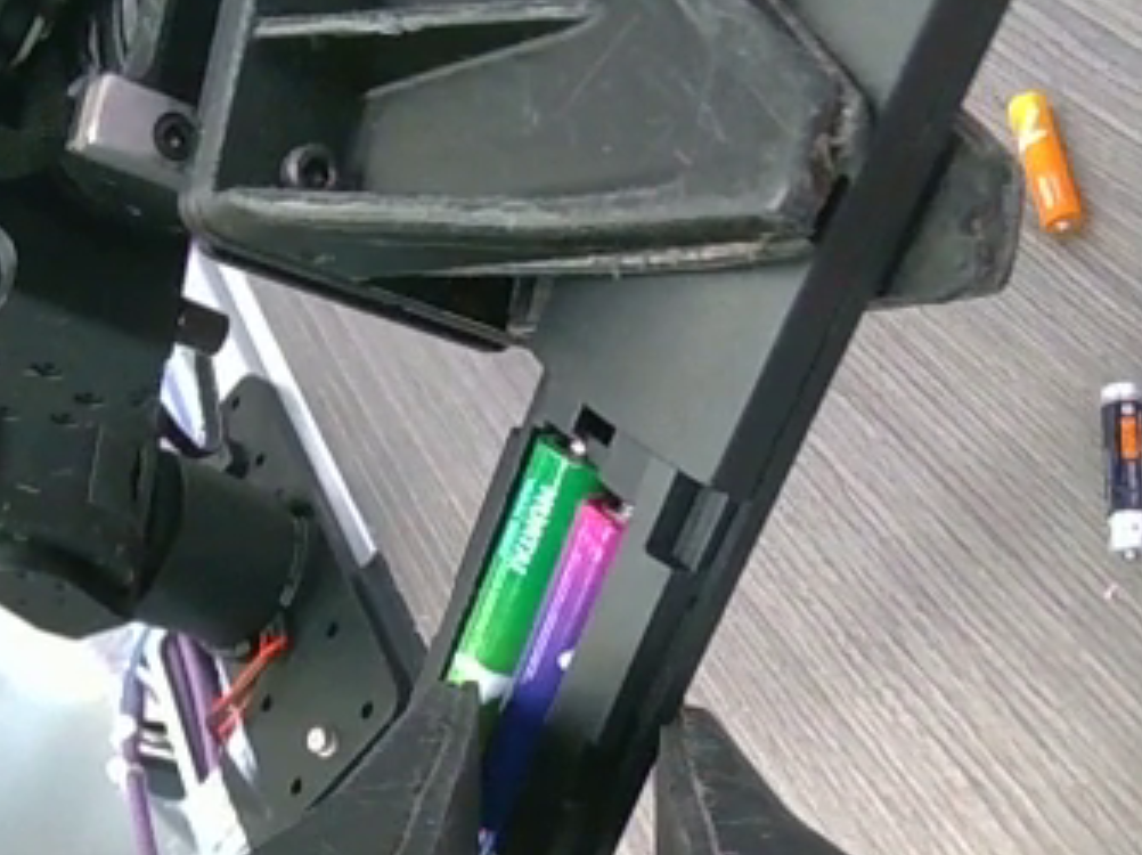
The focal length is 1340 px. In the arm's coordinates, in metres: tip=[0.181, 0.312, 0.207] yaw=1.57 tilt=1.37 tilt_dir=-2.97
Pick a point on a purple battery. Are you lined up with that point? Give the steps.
Purple battery: pixel (579, 589)
Spot straight below the gripper: (568, 721)
Offset right in the image ≈ 0.011 m
Offset up in the image ≈ 0.009 m
Image right, in the arm's axes = (cos(yaw), sin(yaw)) = (cos(1.57), sin(1.57)) = (0.001, 1.000)
Image up, in the arm's axes = (-sin(yaw), cos(yaw)) = (-1.000, 0.001)
Move = offset right * image right + offset up * image up = 0.011 * (0.001, 1.000) + 0.009 * (-1.000, 0.001) = (-0.009, 0.011) m
Goal = tip + move = (0.181, 0.312) + (-0.009, 0.011) = (0.172, 0.323) m
Distance to move = sqrt((-0.009)^2 + 0.011^2) = 0.014 m
Lined up (within 0.02 m)? 0.014 < 0.02, so yes
